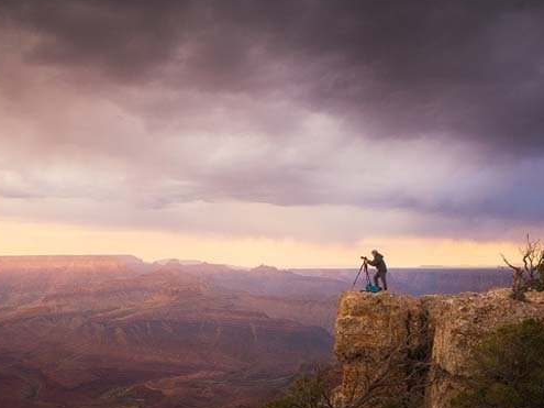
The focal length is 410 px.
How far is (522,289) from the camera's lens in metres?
20.1

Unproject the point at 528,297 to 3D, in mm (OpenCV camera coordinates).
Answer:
(13423, 4874, 20568)

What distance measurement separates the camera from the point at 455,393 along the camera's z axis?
1745 cm

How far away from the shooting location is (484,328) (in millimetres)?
17642

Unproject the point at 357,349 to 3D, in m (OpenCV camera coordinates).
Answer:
(5.21, 8.60, 24.14)

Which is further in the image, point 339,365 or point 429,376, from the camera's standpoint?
point 339,365

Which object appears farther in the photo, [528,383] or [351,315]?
[351,315]

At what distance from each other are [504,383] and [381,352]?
840 centimetres

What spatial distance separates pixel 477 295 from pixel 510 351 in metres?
6.26

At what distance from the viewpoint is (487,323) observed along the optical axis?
1781 centimetres

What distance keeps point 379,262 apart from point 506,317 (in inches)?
354

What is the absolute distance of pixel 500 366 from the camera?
15.1 m

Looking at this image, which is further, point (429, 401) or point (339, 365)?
point (339, 365)

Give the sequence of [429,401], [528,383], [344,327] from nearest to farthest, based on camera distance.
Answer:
[528,383]
[429,401]
[344,327]

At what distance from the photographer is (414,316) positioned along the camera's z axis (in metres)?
23.4

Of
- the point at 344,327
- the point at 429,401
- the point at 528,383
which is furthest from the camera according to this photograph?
the point at 344,327

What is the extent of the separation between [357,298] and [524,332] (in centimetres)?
1027

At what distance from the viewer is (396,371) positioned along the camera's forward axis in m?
22.5

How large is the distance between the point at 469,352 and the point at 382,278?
8.57m

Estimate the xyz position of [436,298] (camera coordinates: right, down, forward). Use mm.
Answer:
(10217, 5796, 24580)

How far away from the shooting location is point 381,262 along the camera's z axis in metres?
26.1

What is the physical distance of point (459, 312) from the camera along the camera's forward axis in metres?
18.6

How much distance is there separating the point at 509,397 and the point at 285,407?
48.8ft
